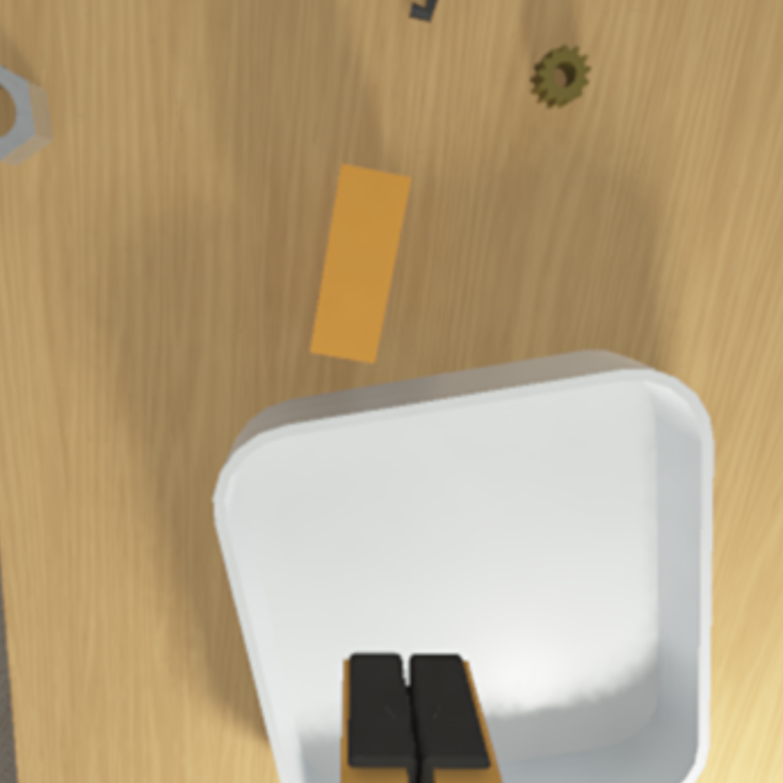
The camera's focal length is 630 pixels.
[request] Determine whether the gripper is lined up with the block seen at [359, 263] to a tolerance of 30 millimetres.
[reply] No
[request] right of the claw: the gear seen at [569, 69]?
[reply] Yes
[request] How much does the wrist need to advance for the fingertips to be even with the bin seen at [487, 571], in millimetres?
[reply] 255 millimetres
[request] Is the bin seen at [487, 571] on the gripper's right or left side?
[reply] Right
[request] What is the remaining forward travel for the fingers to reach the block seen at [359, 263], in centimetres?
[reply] 20.7 centimetres
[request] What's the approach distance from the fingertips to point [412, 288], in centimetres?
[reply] 25.5 centimetres
